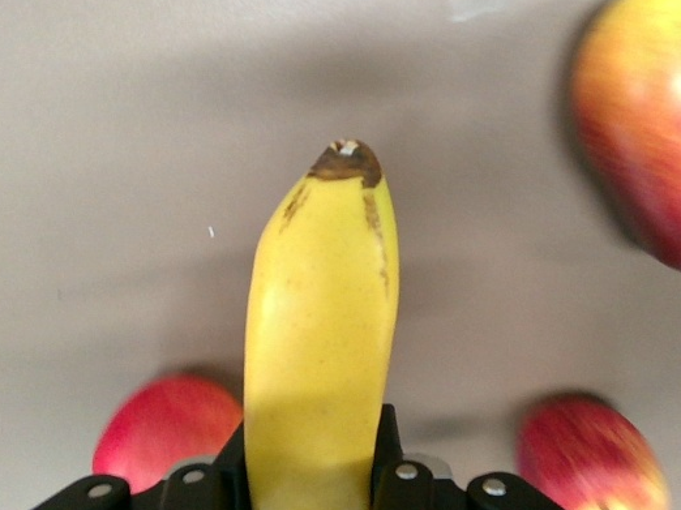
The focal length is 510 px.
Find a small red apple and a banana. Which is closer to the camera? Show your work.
Small red apple: at (179, 418), depth ≈ 24.2 cm
Banana: at (326, 281), depth ≈ 10.6 cm
Comparison: 10.6 < 24.2
Closer to the camera: banana
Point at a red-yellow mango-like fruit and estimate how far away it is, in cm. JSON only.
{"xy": [668, 78], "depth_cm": 16.6}
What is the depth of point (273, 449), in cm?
11.6
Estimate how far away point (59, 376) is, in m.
0.285
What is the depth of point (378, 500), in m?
0.102
